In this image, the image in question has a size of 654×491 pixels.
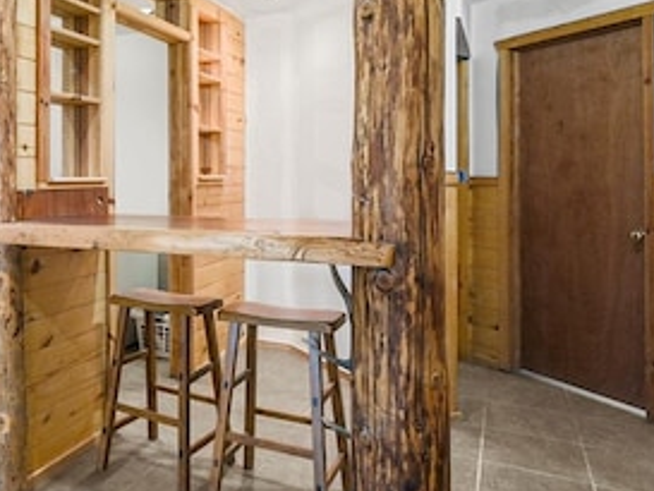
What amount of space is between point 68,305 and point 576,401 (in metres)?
2.81

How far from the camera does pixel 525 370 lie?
4447mm

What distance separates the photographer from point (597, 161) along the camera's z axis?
3955 mm

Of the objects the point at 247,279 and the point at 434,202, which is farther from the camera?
the point at 247,279

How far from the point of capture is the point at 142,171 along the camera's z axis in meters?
4.61

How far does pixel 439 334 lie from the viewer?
1.80 m

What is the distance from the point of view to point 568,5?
3.93 meters

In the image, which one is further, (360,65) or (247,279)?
(247,279)

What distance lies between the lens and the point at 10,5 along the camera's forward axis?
6.61ft

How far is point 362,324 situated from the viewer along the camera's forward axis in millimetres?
1807

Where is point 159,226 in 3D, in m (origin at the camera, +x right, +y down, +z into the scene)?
(-0.53, -0.06, 1.96)

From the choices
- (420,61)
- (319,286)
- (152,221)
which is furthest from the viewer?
(319,286)

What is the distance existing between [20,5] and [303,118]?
8.09 ft

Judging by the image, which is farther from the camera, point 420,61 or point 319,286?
point 319,286

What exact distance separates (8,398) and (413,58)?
1789mm

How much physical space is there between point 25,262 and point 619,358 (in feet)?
10.4

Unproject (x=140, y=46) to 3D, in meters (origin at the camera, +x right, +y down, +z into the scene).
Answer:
(-1.40, -1.51, 4.52)

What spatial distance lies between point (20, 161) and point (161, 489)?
1.41 metres

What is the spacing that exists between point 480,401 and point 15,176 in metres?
2.77

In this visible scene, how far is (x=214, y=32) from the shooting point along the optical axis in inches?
159

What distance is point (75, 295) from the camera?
2.62 meters

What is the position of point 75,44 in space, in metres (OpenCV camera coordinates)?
(-1.13, -0.91, 2.63)

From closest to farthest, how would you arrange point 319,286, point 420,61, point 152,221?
point 420,61 < point 152,221 < point 319,286
